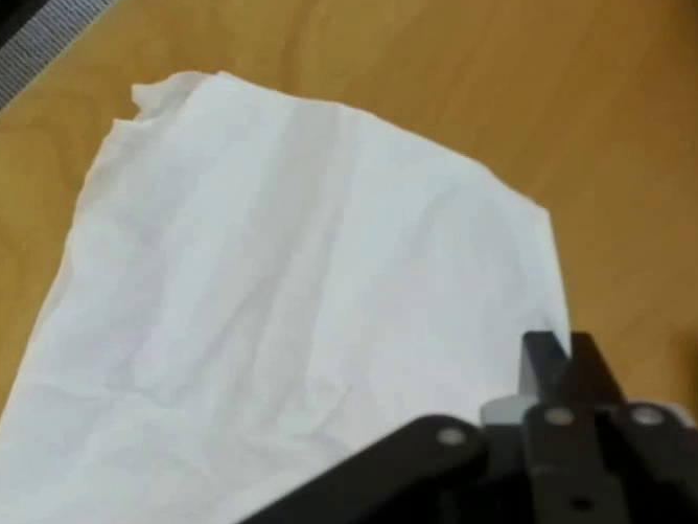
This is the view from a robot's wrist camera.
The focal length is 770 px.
depth from camera for the paper towel near (263, 321)
(in centimeters)
24.2 cm
From pixel (643, 406), how far is the paper towel near (263, 321) in centimeters?
13.8 cm
camera to pixel (437, 322) distance pls
(in centimeters)
23.2 cm
Distance from pixel (212, 269) to pixel (667, 300) in centimeters?
15.7 cm
Which is closer to the camera if you compare pixel (643, 406) and pixel (604, 276)?
pixel (643, 406)
camera to pixel (667, 300) distance pls
(in centimeters)
26.4 cm
